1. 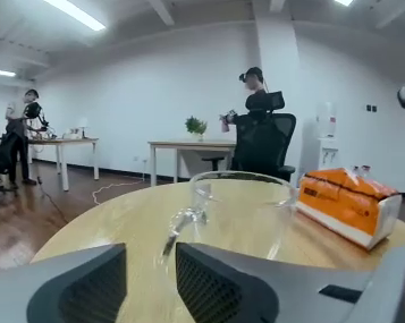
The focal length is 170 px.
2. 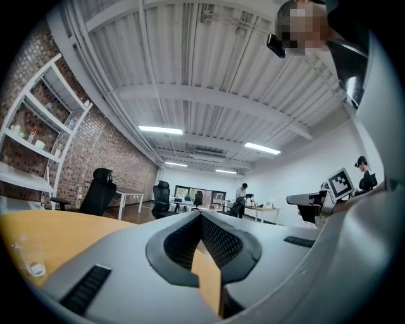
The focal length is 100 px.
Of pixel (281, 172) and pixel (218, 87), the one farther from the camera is pixel (281, 172).
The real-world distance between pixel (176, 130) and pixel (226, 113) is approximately 1.25m.
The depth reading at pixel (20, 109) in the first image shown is 1.59m.
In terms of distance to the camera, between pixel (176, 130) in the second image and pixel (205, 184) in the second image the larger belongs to pixel (205, 184) in the second image.
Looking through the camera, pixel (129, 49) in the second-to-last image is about 2.57m away.
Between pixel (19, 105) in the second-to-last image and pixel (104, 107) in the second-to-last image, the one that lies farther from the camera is pixel (104, 107) in the second-to-last image.
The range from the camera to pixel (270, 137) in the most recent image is 2.67m.
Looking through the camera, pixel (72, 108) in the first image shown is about 2.98m away.
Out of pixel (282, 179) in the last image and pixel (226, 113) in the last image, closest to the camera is pixel (226, 113) in the last image.
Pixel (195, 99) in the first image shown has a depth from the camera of 2.61m.
